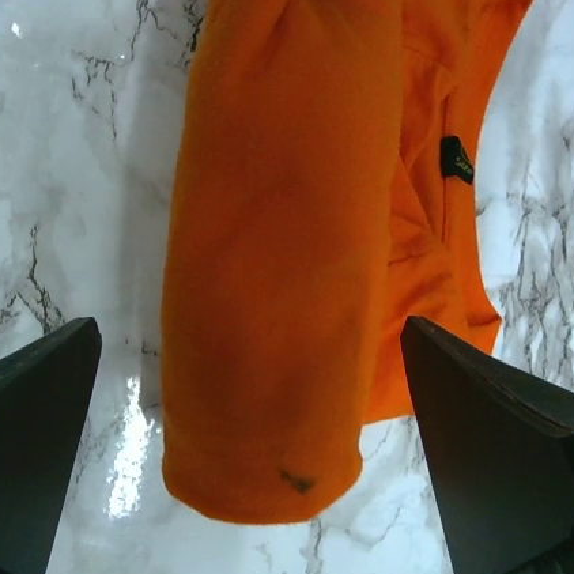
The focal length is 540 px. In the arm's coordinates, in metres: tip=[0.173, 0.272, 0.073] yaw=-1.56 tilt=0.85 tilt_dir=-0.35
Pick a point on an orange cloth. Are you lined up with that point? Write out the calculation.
Orange cloth: pixel (323, 230)
Spot straight below the gripper: (248, 330)
Gap right in the image: about 0.021 m
Gap up in the image: about 0.028 m
Image right, in the arm's axes = (cos(yaw), sin(yaw)) = (cos(-1.56), sin(-1.56)) = (0.011, -1.000)
Image up, in the arm's axes = (-sin(yaw), cos(yaw)) = (1.000, 0.011)
Move = gap right * image right + gap up * image up = 0.021 * (0.011, -1.000) + 0.028 * (1.000, 0.011) = (0.028, -0.021) m
Target = tip + move = (0.173, 0.272) + (0.028, -0.021) = (0.201, 0.251) m
Length of the move = sqrt(0.028^2 + (-0.021)^2) = 0.035 m
Lined up (within 0.02 m)? 0.035 >= 0.02, so no
